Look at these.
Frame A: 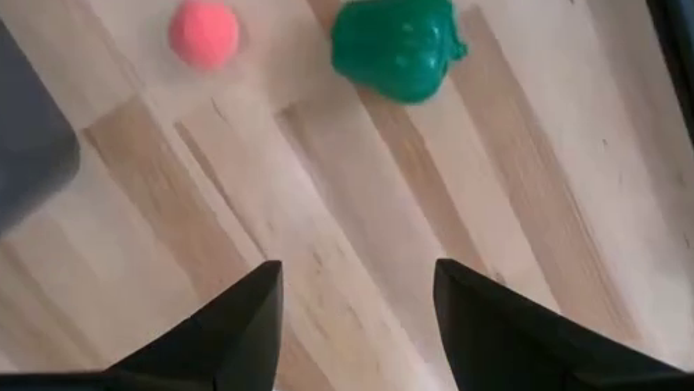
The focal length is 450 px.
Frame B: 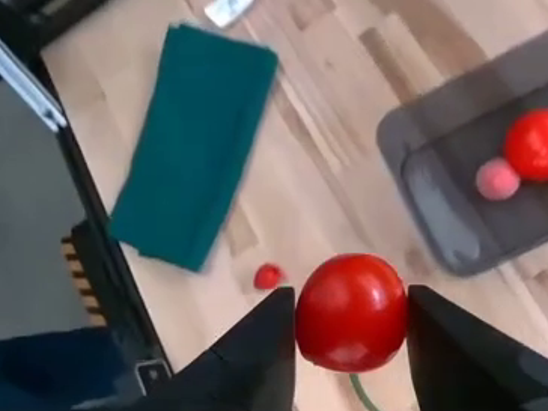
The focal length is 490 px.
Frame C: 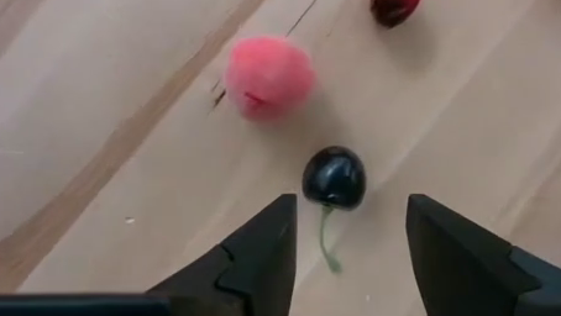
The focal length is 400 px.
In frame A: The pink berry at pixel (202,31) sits 195 millimetres from the camera.
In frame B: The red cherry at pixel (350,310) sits 96 millimetres from the camera.
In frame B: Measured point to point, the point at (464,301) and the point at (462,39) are 244 millimetres apart.
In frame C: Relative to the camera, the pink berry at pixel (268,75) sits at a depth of 136 millimetres.
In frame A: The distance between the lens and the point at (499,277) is 268 millimetres.
